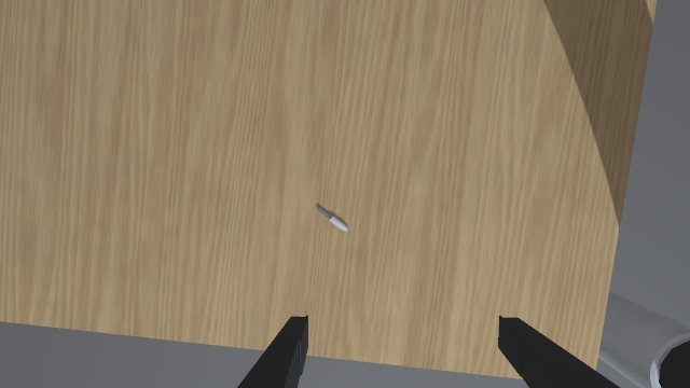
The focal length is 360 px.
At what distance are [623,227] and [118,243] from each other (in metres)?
1.195

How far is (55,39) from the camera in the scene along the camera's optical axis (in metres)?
0.378

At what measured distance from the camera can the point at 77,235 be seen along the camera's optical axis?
1.281 ft

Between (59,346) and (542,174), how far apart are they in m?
1.274

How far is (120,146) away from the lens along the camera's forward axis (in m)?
0.385

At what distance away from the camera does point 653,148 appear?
3.259 ft

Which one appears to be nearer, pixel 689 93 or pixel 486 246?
pixel 486 246

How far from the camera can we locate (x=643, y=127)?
0.990 metres

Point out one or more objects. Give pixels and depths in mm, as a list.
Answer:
- plug (333, 220): 384 mm

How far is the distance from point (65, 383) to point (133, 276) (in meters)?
0.951

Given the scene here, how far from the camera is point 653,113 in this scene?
98.8cm

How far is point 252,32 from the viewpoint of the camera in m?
0.379

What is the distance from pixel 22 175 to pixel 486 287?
0.517 m

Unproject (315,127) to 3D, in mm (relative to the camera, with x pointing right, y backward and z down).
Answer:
(-32, -386, -71)

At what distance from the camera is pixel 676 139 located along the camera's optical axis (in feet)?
3.256

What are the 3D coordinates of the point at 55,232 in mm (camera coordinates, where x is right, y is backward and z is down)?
(-313, -390, 41)

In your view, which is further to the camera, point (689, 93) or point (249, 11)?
point (689, 93)
